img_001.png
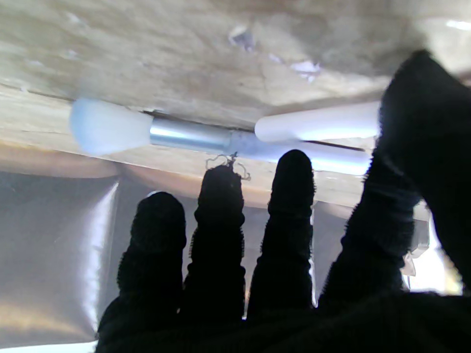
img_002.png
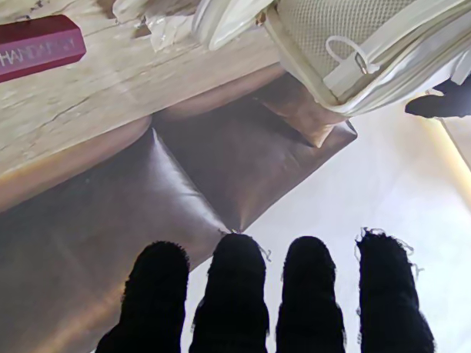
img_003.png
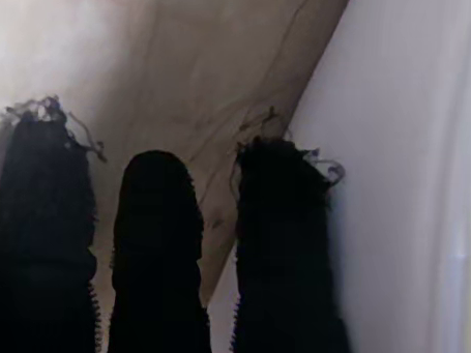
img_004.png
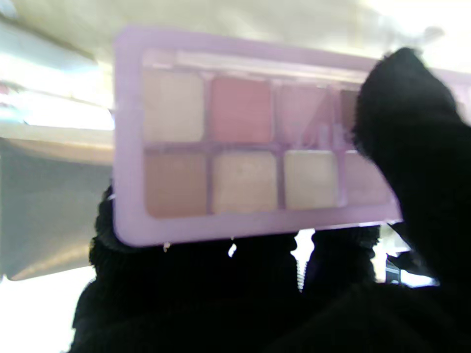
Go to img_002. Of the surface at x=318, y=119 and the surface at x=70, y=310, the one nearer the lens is the surface at x=70, y=310.
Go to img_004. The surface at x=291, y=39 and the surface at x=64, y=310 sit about 53.5 cm from each other.
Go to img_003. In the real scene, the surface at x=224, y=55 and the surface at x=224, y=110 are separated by 1.9 cm, point to point.
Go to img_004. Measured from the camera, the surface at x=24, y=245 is 42.3 cm away.
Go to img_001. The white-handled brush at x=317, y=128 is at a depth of 10.2 cm.
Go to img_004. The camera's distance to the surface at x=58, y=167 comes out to 47.2 cm.
